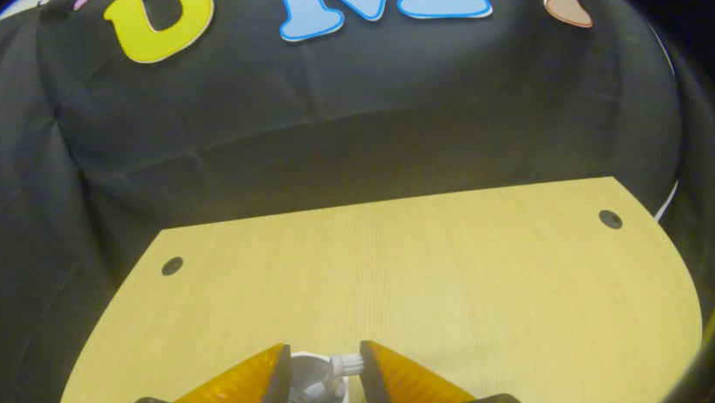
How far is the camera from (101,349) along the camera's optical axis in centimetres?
28.2

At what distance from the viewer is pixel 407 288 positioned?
0.37 m

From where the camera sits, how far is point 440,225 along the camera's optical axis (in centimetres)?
47.3

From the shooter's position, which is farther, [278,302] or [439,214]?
[439,214]

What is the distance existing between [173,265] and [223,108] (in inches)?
15.62

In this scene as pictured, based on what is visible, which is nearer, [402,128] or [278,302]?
[278,302]

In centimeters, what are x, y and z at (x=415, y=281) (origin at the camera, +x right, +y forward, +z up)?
(8.5, 37.6, -12.7)

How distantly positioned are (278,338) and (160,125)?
21.36 inches

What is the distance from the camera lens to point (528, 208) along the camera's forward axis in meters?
0.46

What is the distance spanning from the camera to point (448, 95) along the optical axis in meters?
0.43

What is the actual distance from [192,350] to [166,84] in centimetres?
56.6

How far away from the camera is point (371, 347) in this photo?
0.13m

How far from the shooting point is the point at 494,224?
1.462 feet

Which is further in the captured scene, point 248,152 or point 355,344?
point 248,152

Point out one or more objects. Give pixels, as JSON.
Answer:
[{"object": "toothbrush", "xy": [345, 361]}, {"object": "white cup", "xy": [312, 402]}]

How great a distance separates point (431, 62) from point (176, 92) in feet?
1.58

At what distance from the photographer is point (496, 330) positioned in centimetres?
27.9

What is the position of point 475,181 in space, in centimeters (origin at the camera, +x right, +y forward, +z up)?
(23.9, 53.1, 4.9)
